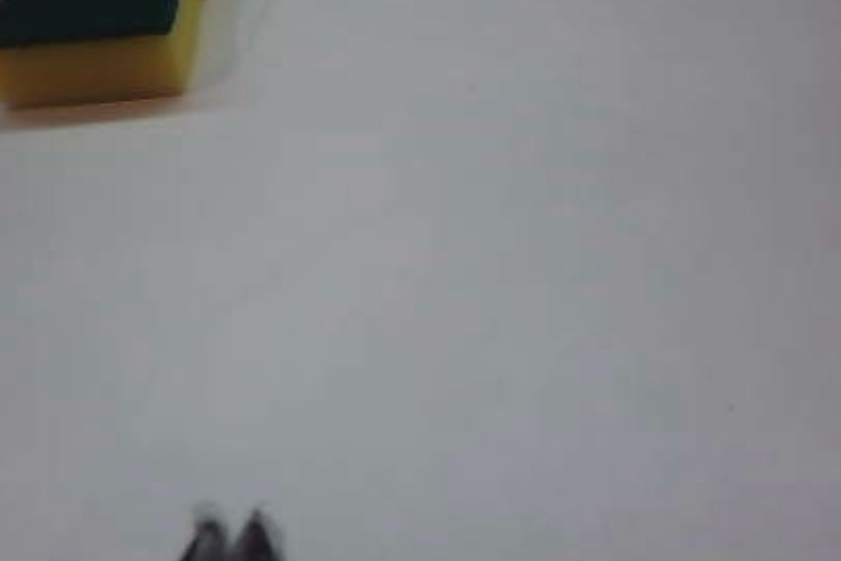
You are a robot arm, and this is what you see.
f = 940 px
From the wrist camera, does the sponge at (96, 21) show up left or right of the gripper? left
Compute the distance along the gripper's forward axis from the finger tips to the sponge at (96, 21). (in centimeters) 24.7
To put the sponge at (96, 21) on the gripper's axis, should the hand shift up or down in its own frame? down
